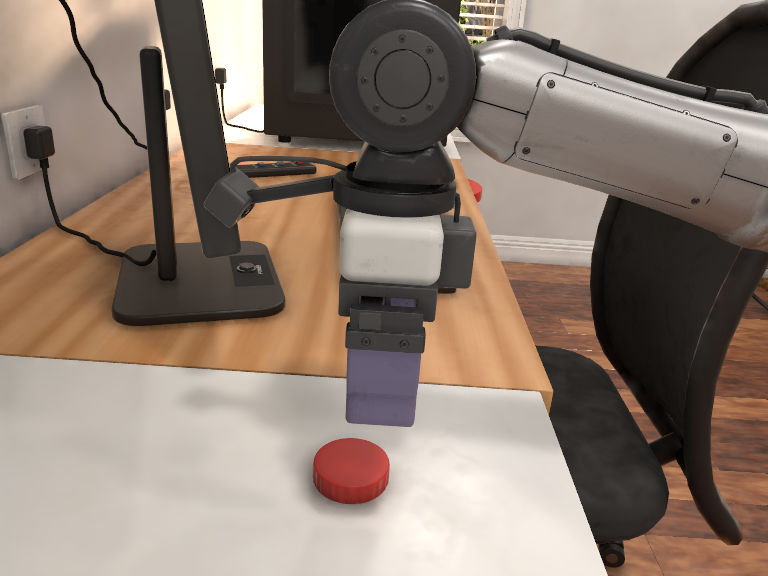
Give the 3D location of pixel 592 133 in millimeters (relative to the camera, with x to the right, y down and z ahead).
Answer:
(106, -79, 320)

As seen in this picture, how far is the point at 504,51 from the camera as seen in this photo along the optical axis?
310 millimetres

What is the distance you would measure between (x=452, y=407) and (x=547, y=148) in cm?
27.8

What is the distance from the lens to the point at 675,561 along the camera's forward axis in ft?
4.471

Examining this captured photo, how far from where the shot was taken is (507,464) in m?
0.474

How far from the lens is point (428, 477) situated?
455 mm

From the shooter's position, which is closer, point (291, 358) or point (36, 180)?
point (291, 358)

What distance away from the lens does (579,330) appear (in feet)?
7.805

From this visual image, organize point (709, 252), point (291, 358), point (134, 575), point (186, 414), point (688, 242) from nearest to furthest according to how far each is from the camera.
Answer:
point (134, 575) < point (186, 414) < point (291, 358) < point (709, 252) < point (688, 242)

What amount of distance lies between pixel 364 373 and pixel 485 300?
43.6 cm

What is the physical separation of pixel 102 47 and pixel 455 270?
3.085 feet

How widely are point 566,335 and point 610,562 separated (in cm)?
109.9

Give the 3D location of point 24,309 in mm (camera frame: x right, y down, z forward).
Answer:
(-375, 22, 656)

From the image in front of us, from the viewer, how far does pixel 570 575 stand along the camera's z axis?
0.381 meters

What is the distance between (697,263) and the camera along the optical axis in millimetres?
826

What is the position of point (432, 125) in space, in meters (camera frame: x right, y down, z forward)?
(0.024, -0.080, 0.310)

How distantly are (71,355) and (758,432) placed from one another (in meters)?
1.897

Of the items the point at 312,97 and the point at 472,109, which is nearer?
the point at 472,109

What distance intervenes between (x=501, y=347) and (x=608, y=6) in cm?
243.1

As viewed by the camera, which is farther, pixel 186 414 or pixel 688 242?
pixel 688 242

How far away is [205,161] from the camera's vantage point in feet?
1.411

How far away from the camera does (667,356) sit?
904 millimetres

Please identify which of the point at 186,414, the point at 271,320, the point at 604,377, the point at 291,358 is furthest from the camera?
the point at 604,377
